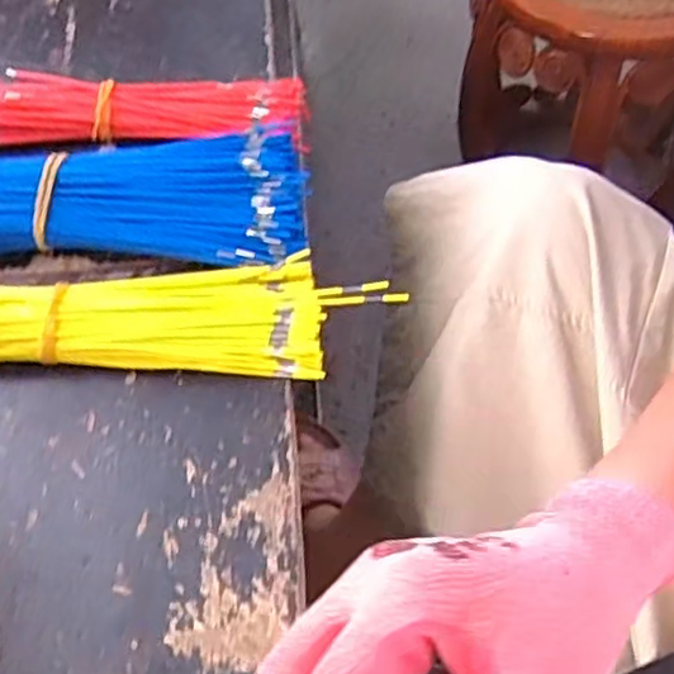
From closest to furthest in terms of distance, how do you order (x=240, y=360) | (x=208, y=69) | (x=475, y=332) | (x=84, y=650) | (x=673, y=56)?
(x=84, y=650)
(x=240, y=360)
(x=475, y=332)
(x=208, y=69)
(x=673, y=56)

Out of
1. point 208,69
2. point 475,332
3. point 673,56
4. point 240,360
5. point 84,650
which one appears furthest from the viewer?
point 673,56

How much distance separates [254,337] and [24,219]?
16.4 centimetres

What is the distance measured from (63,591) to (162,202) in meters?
0.23

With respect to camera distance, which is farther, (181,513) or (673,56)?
(673,56)

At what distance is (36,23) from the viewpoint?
65.3 cm

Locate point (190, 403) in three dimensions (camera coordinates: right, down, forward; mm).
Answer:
(-82, 38, 458)

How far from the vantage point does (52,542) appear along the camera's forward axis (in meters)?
0.42

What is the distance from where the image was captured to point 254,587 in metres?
0.40

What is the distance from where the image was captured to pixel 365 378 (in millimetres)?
1079

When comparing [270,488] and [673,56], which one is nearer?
[270,488]

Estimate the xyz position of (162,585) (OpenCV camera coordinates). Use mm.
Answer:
(-87, 126, 406)

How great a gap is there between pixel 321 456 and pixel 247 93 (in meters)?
0.38

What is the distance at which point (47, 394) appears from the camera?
18.55 inches

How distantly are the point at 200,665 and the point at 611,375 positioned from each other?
0.28m

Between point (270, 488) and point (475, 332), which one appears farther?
point (475, 332)

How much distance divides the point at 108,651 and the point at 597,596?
0.26m

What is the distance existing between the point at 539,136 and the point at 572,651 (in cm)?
115.1

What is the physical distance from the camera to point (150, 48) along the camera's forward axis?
0.61m

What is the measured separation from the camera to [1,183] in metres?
0.51

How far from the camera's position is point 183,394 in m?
0.46

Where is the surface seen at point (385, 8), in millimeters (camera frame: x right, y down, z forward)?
(88, -583, 1443)

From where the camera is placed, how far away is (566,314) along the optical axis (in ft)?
1.65
